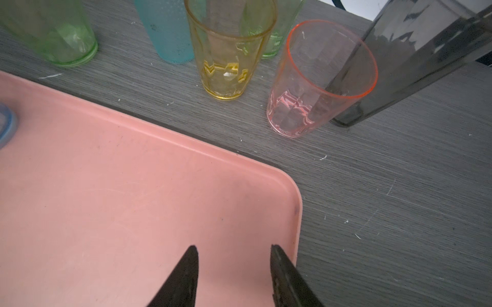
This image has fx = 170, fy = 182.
Prompt: Is the yellow faceted tumbler at (233,36) still farther away than 200mm along the line the tool tip is pointing? Yes or no?
Response: no

Prompt: Q: in the end effector's frame, how should the end effector translate to align with the yellow faceted tumbler at (233,36) (mm)? Just the number. Positive means right and down.
Response: -1, -105

Prompt: Estimate depth: the salmon-pink tray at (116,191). Answer in mm. Just the number.
Response: 169

Prompt: Left or right of the claw is the short pink tumbler at (342,64)?
Response: right

